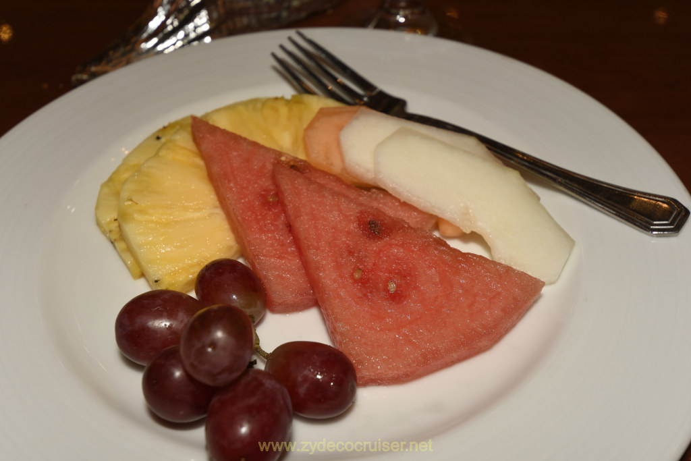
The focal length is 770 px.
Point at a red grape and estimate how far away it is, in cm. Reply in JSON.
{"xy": [314, 377], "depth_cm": 20.7}
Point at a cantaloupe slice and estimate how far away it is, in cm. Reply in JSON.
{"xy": [328, 140], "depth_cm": 27.5}
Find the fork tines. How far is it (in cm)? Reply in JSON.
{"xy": [322, 73], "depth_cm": 32.6}
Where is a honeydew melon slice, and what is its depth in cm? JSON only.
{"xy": [474, 200], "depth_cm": 25.2}
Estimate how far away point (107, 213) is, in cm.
26.4
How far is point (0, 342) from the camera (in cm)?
22.5
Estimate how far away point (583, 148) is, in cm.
28.2
